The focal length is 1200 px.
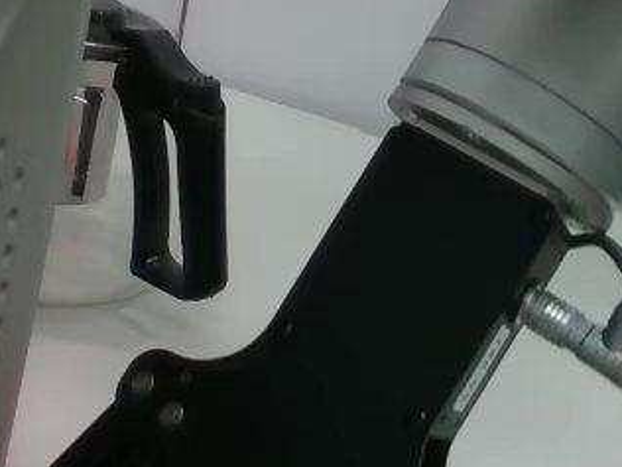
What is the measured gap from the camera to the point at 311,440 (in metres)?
0.23

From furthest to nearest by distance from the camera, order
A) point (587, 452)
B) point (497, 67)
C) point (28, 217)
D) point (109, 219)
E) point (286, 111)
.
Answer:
point (286, 111) > point (109, 219) > point (587, 452) > point (28, 217) > point (497, 67)

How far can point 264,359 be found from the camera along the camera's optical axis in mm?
234

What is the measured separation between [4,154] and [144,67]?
0.633 ft

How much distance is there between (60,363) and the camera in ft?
1.56

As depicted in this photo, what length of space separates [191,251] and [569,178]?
291 mm

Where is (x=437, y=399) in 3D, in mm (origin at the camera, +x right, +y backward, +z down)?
(24, -224, 31)

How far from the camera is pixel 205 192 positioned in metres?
0.49

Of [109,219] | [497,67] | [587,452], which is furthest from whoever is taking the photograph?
[109,219]

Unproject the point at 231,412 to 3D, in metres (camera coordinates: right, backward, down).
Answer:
(-0.015, -0.235, 0.035)

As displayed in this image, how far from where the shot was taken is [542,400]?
20.80 inches

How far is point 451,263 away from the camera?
22.6 centimetres

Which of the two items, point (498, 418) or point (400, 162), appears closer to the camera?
point (400, 162)

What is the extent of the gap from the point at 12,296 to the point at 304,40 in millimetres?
618

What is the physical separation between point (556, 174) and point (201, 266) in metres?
0.29

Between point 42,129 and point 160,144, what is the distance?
193 millimetres

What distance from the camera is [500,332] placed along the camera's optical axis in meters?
0.23

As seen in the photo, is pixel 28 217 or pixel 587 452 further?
pixel 587 452

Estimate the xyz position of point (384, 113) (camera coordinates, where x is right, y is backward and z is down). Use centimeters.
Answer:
(5.6, -91.0, -9.2)

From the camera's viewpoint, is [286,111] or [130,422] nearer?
[130,422]

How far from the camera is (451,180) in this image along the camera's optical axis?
228mm

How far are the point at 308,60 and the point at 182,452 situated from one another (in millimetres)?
701

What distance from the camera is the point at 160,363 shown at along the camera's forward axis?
0.24 metres
